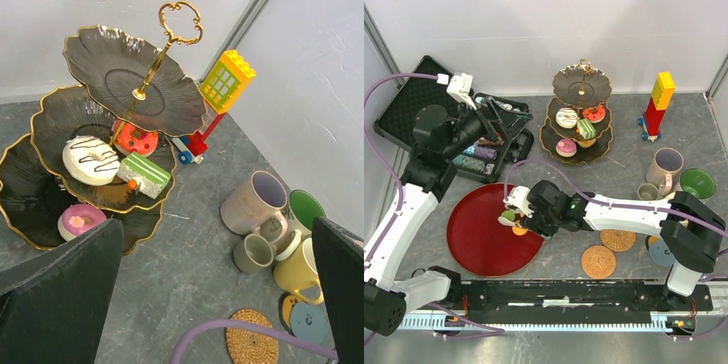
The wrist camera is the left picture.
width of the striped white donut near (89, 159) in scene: 6.8 centimeters.
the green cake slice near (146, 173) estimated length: 6.7 centimeters.
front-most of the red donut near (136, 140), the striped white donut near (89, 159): The striped white donut.
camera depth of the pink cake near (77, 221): 45.7 centimeters.
